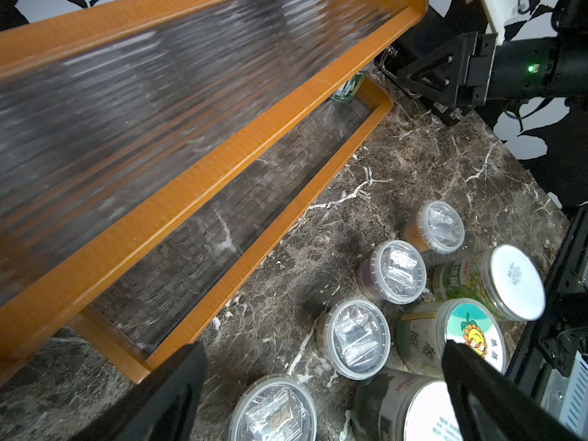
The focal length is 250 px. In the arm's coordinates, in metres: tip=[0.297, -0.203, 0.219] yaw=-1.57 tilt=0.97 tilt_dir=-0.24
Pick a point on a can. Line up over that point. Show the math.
Can: pixel (459, 320)
Where the gripper would land: (264, 347)
Gap right in the image ≈ 0.194 m
Gap up in the image ≈ 0.023 m
Image right, in the arm's axes = (cos(yaw), sin(yaw)) = (cos(-1.57), sin(-1.57)) = (0.001, -1.000)
Image up, in the arm's axes = (-sin(yaw), cos(yaw)) = (1.000, 0.001)
Move = gap right * image right + gap up * image up = 0.194 * (0.001, -1.000) + 0.023 * (1.000, 0.001) = (0.023, -0.194) m
Target = tip + move = (0.297, -0.203) + (0.023, -0.194) = (0.320, -0.397) m
Distance to move = sqrt(0.023^2 + (-0.194)^2) = 0.195 m
Already lined up (within 0.02 m)? 0.195 >= 0.02, so no
